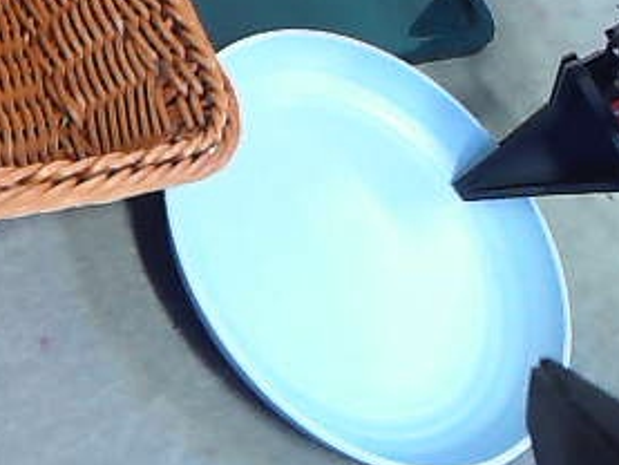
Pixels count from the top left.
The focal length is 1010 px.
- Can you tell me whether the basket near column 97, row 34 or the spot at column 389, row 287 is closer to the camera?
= basket near column 97, row 34
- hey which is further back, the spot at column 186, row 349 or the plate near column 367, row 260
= plate near column 367, row 260
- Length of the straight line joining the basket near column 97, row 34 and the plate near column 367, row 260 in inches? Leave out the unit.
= 6.0
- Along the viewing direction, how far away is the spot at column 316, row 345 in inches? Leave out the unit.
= 16.1
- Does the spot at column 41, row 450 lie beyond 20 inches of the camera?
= no
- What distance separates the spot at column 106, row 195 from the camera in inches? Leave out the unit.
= 12.7
